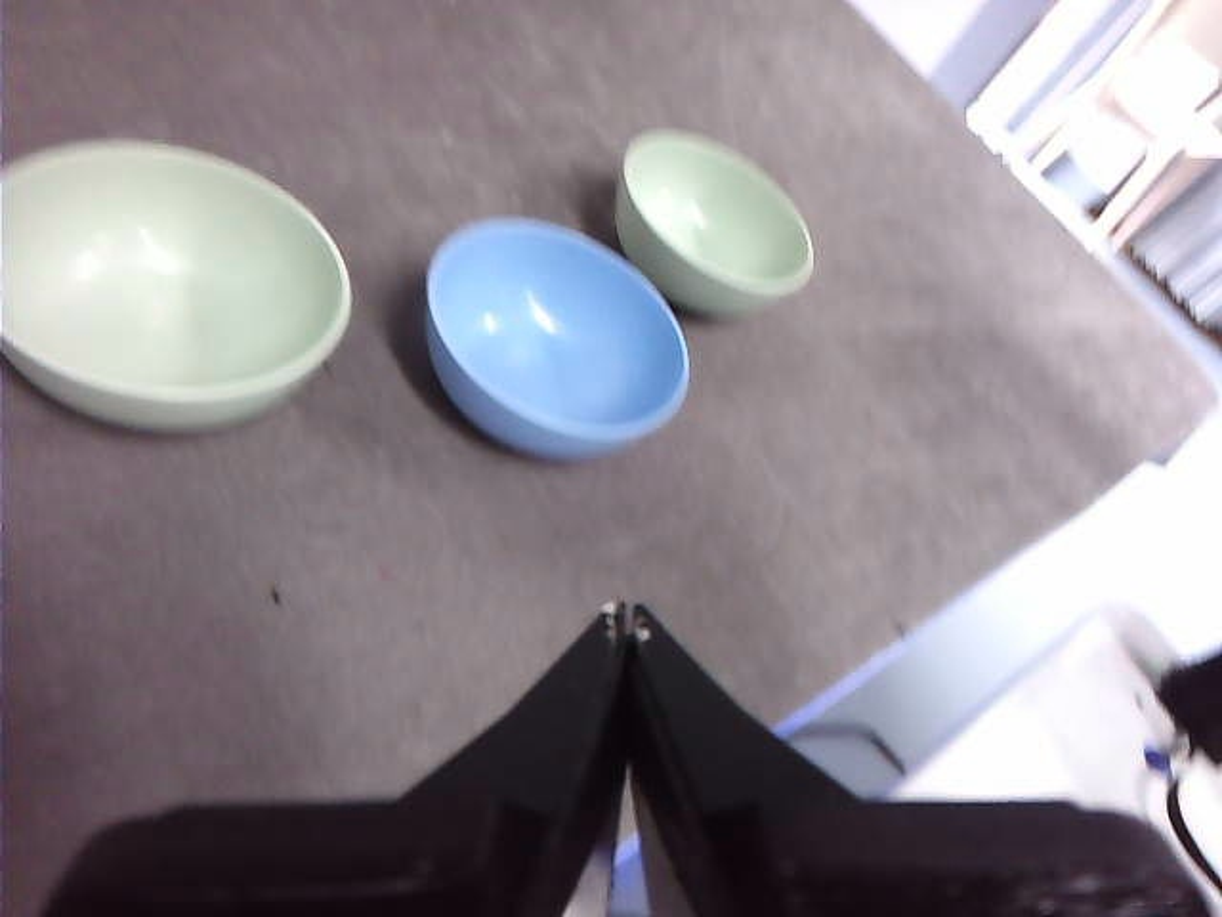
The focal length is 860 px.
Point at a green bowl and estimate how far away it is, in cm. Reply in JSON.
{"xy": [707, 224], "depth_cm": 61.7}
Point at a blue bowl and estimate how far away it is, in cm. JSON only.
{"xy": [558, 348], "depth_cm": 48.0}
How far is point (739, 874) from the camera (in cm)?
6.3
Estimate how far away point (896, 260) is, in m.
0.738
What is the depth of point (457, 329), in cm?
43.9
